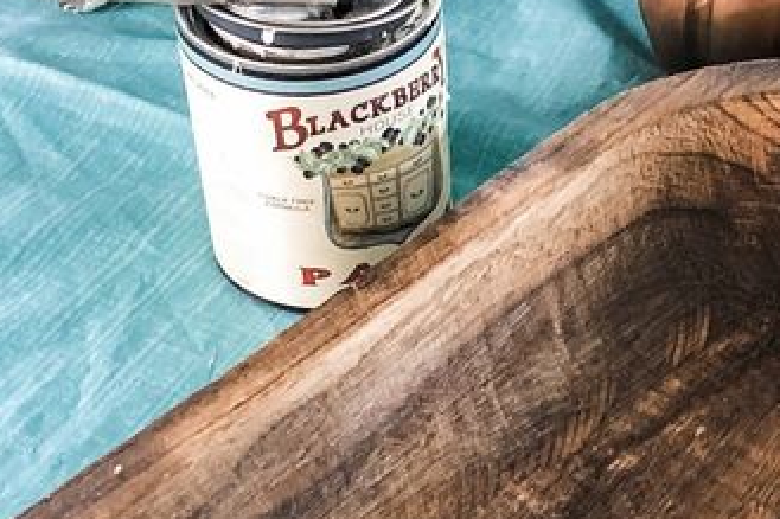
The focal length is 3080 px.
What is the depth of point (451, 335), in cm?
95.8
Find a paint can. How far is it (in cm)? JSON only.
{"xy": [318, 133], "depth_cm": 96.0}
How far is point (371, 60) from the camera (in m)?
0.952
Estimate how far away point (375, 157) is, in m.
0.974
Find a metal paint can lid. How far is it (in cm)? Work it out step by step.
Position in the image: (318, 29)
Edges: (188, 39), (437, 13)
Apparent size = √((437 − 188)² + (39 − 13)²) = 250 px
Physical size ≈ 7.7 cm
Depth = focal length × physical size / apparent size = 3080 × 7.7 / 250 = 94.9 cm
